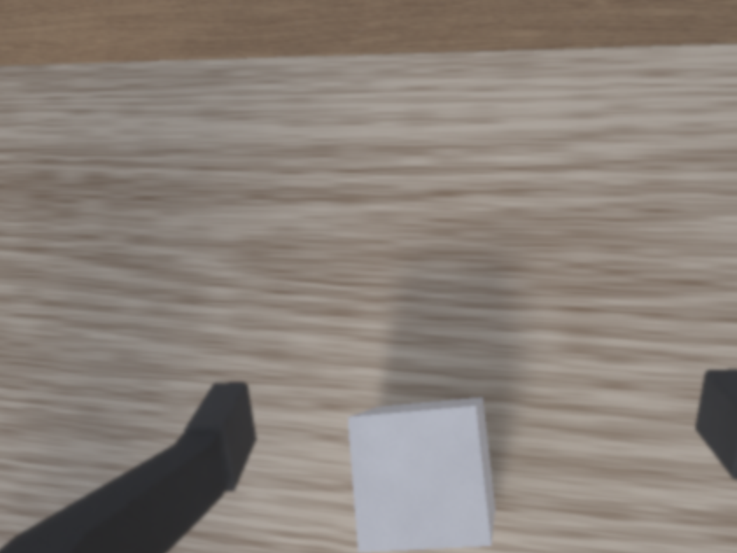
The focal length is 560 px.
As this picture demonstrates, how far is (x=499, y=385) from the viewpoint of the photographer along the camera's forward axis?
0.238m

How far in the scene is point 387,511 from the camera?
19.7 cm

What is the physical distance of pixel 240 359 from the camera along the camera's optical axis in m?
0.270

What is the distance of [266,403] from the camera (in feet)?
0.865

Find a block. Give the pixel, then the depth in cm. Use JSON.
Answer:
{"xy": [422, 476], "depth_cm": 19.6}

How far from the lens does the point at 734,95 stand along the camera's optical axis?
23.1cm

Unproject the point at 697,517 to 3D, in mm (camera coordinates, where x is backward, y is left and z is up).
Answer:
(-211, -131, -96)

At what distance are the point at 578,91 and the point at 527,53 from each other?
0.099ft

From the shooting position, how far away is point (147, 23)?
44.96 inches

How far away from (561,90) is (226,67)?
16.7cm

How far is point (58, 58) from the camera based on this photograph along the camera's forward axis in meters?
1.182

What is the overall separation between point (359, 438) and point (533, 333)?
3.49 inches

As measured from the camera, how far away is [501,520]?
9.05 inches

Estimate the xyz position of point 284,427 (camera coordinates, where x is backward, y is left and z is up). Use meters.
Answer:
(-0.260, 0.038, -0.069)
